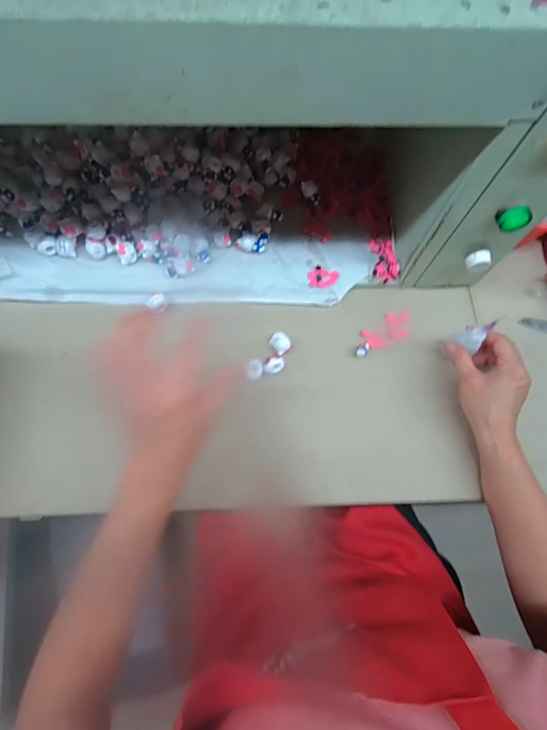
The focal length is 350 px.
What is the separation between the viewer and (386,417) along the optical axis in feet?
1.525

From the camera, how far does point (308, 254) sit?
471 millimetres

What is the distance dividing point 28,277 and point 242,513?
15.79 inches

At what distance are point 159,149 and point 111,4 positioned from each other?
250mm

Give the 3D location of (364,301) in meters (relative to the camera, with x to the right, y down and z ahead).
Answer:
(0.122, -0.085, 0.471)

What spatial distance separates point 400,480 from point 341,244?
12.56 inches

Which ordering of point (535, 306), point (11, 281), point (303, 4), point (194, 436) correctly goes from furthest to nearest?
point (535, 306) > point (11, 281) > point (194, 436) > point (303, 4)

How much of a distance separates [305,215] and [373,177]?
4.40 inches

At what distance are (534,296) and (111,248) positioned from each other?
0.567 metres

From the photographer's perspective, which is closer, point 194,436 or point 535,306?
point 194,436

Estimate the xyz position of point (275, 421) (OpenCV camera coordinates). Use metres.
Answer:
(0.003, 0.079, 0.495)

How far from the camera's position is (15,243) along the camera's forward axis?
1.482ft

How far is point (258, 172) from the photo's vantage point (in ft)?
1.589

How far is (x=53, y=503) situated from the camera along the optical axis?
0.405m

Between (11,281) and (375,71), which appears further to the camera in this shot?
(11,281)

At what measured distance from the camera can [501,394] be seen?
0.379 m

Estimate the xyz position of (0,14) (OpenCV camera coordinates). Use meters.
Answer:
(-0.150, -0.192, 0.194)

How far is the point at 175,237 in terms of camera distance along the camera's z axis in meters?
0.440

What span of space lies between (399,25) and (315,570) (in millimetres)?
519

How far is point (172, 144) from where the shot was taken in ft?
1.436

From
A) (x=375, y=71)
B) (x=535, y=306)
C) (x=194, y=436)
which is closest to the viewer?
(x=375, y=71)

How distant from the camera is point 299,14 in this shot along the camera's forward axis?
0.665 feet
